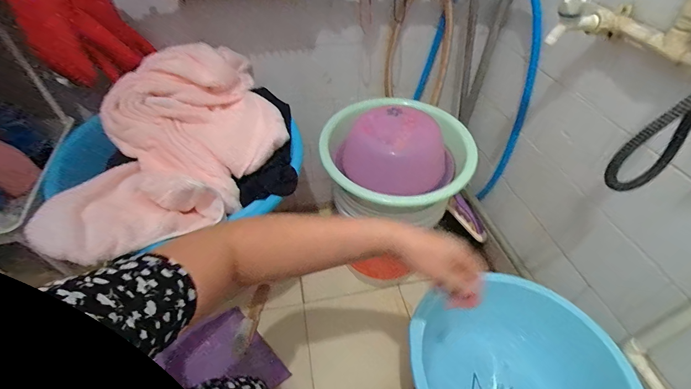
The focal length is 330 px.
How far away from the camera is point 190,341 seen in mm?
849

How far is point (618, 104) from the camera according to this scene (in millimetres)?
598

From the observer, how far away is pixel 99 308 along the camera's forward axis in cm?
23.4

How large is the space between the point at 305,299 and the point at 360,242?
66.9cm

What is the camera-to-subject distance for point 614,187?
0.451m

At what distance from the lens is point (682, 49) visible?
0.454m

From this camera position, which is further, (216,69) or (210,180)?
(216,69)

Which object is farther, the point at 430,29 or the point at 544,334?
the point at 430,29

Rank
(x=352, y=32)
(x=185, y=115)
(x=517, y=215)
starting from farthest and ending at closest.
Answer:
(x=517, y=215) > (x=352, y=32) > (x=185, y=115)

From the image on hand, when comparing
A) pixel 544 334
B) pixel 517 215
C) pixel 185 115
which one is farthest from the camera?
pixel 517 215

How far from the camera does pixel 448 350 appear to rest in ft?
2.203

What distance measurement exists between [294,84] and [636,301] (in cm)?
86.1

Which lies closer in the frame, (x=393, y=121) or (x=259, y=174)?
(x=259, y=174)

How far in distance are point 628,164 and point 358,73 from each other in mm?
611

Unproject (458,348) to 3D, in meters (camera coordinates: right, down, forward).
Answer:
(0.230, 0.314, 0.669)

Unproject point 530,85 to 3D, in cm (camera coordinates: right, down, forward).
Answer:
(42.7, -25.1, 75.6)

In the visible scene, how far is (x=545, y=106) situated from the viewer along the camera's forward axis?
0.732 meters

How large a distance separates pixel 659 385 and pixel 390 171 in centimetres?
60.4

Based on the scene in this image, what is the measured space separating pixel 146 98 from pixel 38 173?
0.251 metres

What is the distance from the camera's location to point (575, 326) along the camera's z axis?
0.576 m

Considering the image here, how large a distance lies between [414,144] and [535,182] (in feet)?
1.136

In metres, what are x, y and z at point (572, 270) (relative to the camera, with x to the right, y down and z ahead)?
(0.509, 0.170, 0.737)

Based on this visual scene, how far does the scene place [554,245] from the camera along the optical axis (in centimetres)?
78.4
